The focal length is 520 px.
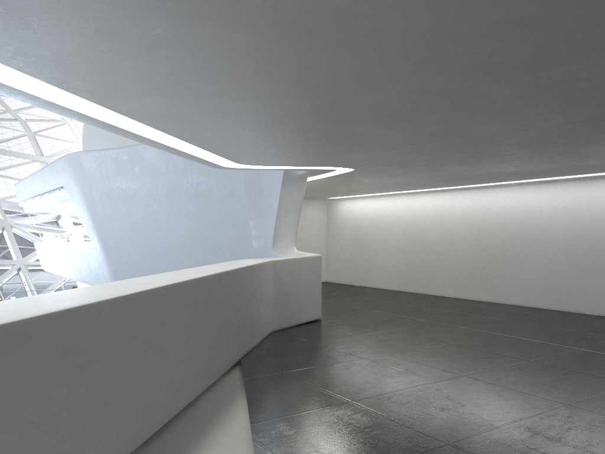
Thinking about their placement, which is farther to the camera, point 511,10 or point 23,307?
point 23,307

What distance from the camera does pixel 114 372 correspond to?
5.18 m

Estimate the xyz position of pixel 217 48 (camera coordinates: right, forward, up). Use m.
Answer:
(-0.71, 4.33, 1.47)

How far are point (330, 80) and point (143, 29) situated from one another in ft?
6.62

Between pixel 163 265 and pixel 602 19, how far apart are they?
17838 mm

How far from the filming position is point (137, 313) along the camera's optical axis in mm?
5662

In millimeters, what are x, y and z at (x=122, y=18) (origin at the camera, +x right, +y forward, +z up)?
(-1272, 3704, 1472)

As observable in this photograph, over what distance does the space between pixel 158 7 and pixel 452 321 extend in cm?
1190

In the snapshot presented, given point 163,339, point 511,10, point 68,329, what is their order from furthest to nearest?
point 163,339, point 68,329, point 511,10

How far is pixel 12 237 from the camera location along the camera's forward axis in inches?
1757

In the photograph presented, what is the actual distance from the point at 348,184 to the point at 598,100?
35.5 feet

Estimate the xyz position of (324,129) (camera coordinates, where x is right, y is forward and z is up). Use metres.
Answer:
(0.33, 7.79, 1.45)

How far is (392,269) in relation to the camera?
21.1m

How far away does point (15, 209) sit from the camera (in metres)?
46.8

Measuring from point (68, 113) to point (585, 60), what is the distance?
5687 mm

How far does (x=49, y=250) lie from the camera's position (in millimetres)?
31726

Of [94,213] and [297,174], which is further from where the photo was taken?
[94,213]

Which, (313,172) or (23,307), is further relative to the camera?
(313,172)

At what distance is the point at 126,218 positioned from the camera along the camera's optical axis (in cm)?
2089

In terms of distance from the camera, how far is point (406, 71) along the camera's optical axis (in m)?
5.11

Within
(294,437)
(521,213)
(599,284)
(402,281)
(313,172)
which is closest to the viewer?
(294,437)

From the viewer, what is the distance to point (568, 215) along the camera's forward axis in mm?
15293

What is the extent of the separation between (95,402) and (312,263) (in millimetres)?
9008
